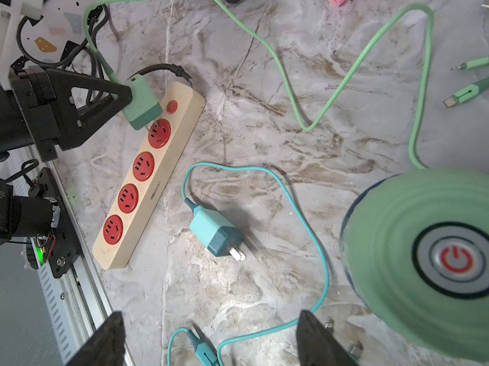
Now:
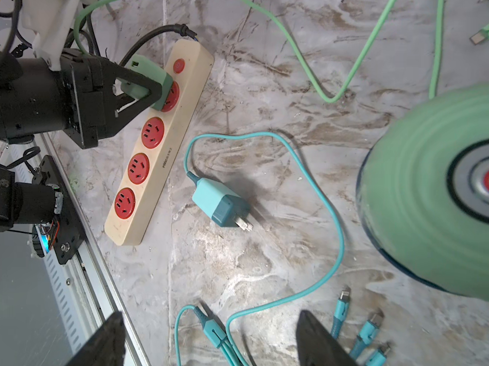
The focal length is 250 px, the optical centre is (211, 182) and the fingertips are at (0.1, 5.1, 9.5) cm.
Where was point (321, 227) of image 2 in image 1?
[309, 260]
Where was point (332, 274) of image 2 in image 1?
[318, 305]
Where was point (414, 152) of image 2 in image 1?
[388, 222]
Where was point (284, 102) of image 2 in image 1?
[278, 140]
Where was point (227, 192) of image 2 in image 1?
[222, 222]
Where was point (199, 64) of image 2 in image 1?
[191, 107]
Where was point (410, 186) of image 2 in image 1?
[382, 250]
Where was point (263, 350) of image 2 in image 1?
out of view
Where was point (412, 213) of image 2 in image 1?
[382, 273]
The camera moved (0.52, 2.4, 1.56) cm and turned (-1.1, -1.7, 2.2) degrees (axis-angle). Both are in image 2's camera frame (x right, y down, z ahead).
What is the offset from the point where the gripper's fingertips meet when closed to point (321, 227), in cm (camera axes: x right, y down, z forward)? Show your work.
Match in image 1: (309, 260)
Lens distortion: small, but non-square pixels can throw off triangulation
Depth by eye ~ 21.7 cm
Right of the camera ~ 9.6 cm
Down from the camera ~ 3.7 cm
From the fingertips = (right, down, depth) - fingertips = (9.6, 3.7, 21.7) - (0.1, 5.1, 9.5) = (9.5, -1.4, 12.2) cm
Is that point where the fingertips would close? no
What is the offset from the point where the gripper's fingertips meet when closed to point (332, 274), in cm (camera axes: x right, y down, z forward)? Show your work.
Match in image 1: (318, 305)
Lens distortion: small, but non-square pixels can throw off triangulation
Depth by eye ~ 19.4 cm
Right of the camera ~ 9.4 cm
Down from the camera ~ 6.7 cm
From the fingertips = (right, down, depth) - fingertips = (9.4, 6.7, 19.4) - (0.1, 5.1, 9.5) = (9.3, 1.6, 9.9) cm
Is that point where the fingertips would close? no
